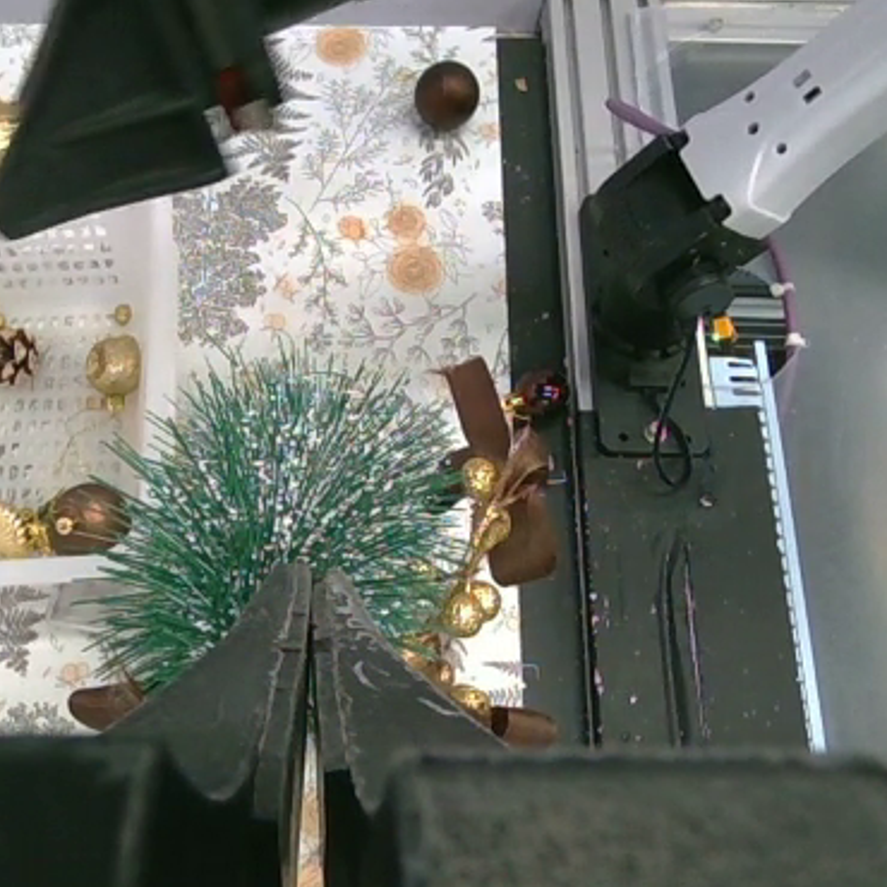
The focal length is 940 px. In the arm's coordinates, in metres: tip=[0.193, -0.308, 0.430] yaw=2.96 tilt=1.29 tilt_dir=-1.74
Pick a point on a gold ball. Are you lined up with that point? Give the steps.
Gold ball: pixel (478, 473)
Spot straight below the gripper: (338, 805)
Gap right in the picture ≈ 0.050 m
Gap up in the picture ≈ 0.086 m
Picture right, in the arm's axes = (cos(yaw), sin(yaw)) = (cos(2.96), sin(2.96)) = (-0.984, 0.181)
Picture up, in the arm's axes = (-sin(yaw), cos(yaw)) = (-0.181, -0.984)
Move = gap right * picture right + gap up * picture up = 0.050 * (-0.984, 0.181) + 0.086 * (-0.181, -0.984) = (-0.065, -0.076) m
New position = tip + move = (0.193, -0.308) + (-0.065, -0.076) = (0.128, -0.384) m
Distance to move = sqrt((-0.065)^2 + (-0.076)^2) = 0.100 m
Lined up (within 0.02 m)? 0.100 >= 0.02, so no
